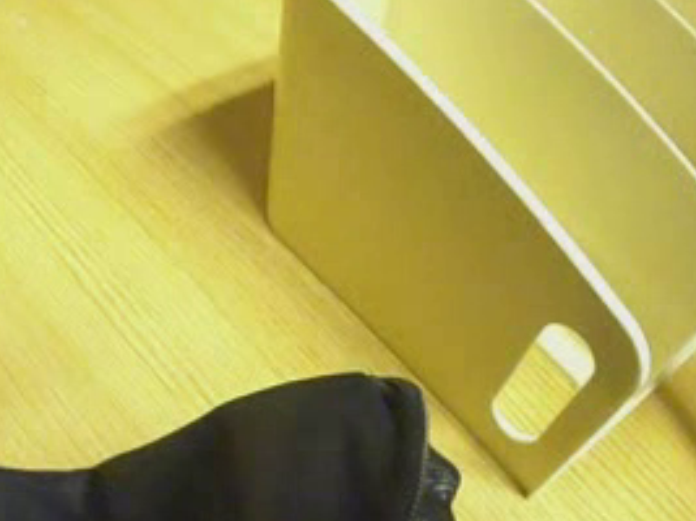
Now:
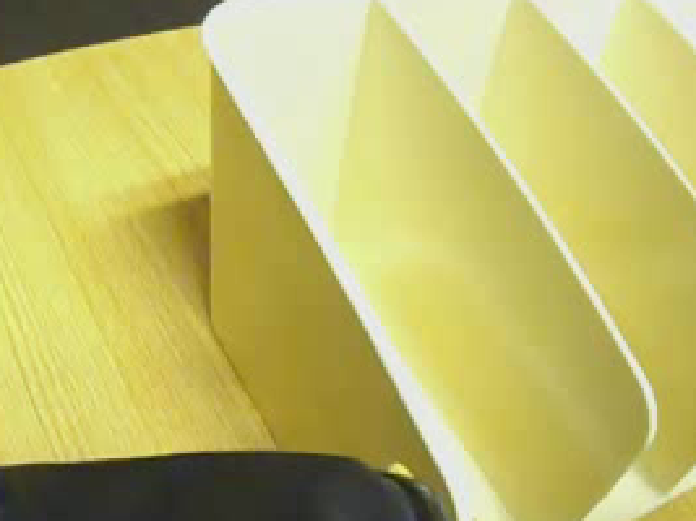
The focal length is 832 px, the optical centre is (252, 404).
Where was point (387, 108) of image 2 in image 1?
[440, 0]
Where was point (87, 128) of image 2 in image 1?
[72, 58]
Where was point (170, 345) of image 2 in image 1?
[240, 253]
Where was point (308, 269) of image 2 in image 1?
[457, 161]
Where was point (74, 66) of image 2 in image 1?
[33, 1]
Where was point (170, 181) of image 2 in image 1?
[178, 95]
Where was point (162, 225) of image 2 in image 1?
[189, 139]
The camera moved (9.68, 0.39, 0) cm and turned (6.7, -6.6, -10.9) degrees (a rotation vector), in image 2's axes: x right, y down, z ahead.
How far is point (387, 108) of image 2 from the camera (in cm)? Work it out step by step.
In image 1: (440, 0)
Lens distortion: too large to triangulate
Depth by eye ≈ 34.1 cm
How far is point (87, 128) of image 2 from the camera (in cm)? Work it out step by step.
In image 1: (72, 58)
Lens distortion: too large to triangulate
Depth by eye ≈ 52.1 cm
